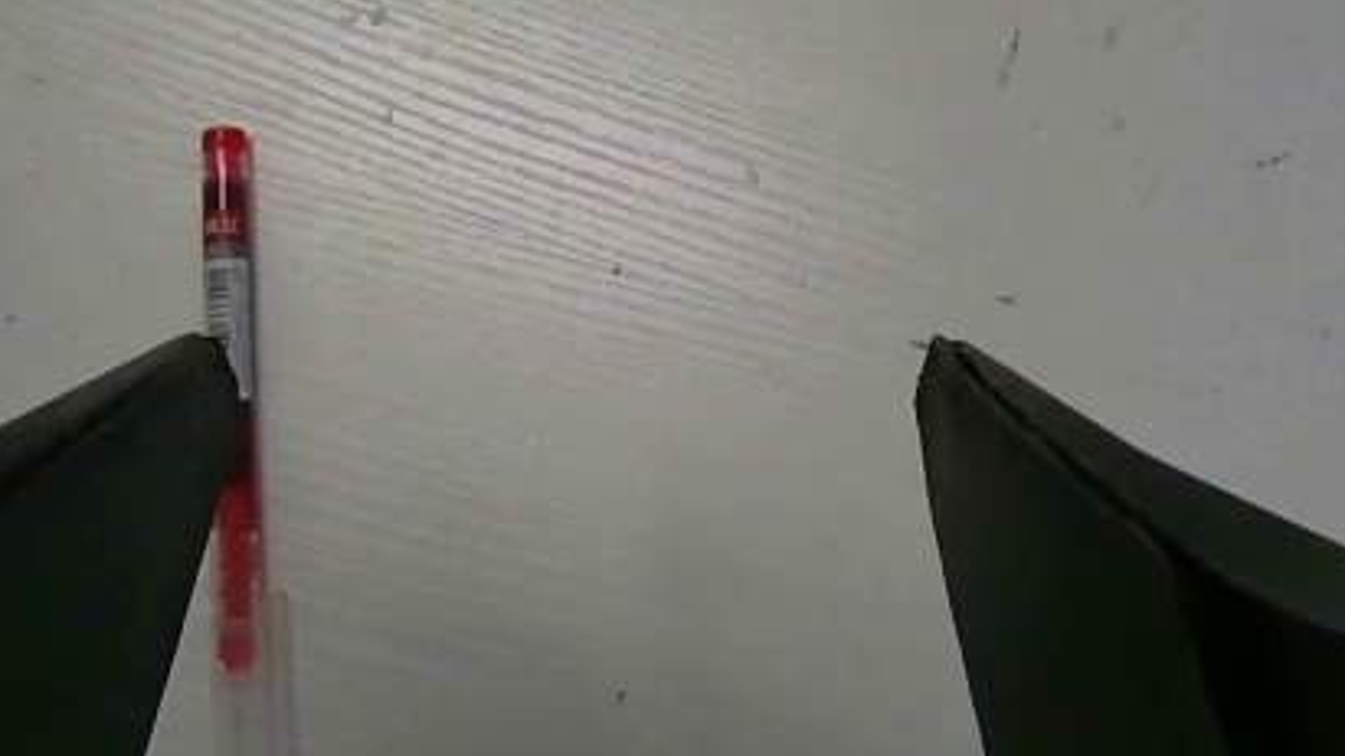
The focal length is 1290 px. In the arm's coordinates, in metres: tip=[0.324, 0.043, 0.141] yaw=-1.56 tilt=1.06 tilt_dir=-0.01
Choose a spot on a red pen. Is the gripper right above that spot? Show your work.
Red pen: at (253, 751)
Going straight down, the gripper lands at: (573, 408)
Error right in the image: about -0.065 m
Error up in the image: about -0.070 m
Image right, in the arm's axes = (cos(yaw), sin(yaw)) = (cos(-1.56), sin(-1.56)) = (0.011, -1.000)
Image up, in the arm's axes = (-sin(yaw), cos(yaw)) = (1.000, 0.011)
Move = error right * image right + error up * image up = -0.065 * (0.011, -1.000) + (-0.070) * (1.000, 0.011) = (-0.071, 0.064) m
Target = tip + move = (0.324, 0.043) + (-0.071, 0.064) = (0.253, 0.107) m
Length of the move = sqrt((-0.071)^2 + 0.064^2) = 0.096 m
Lined up (within 0.02 m)? 0.096 >= 0.02, so no
